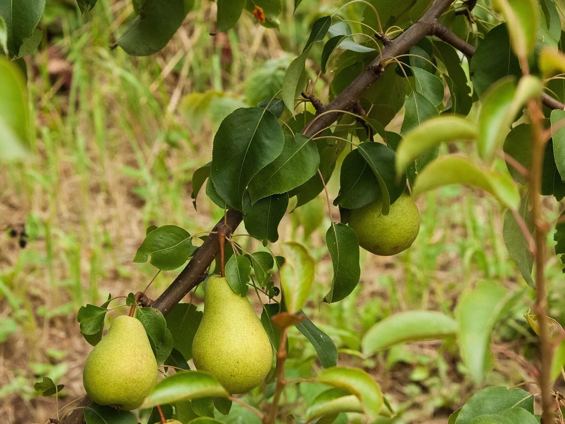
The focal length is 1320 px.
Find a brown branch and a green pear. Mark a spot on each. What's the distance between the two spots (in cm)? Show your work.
Brown branch: pixel (75, 414), depth ≈ 115.5 cm
Green pear: pixel (231, 340), depth ≈ 109.0 cm
Gap across the image ≈ 15.0 cm
Depth gap = 115.5 - 109.0 = 6.5 cm
Distance = √(gap across the image² + depth gap²) = √(15.0² + 6.5²) = 16.3 cm
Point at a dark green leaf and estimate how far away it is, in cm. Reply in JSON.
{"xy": [242, 150], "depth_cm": 109.2}
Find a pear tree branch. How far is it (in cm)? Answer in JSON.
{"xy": [556, 104], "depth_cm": 106.8}
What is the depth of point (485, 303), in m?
0.792
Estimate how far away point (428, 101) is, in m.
1.106
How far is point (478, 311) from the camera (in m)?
0.788
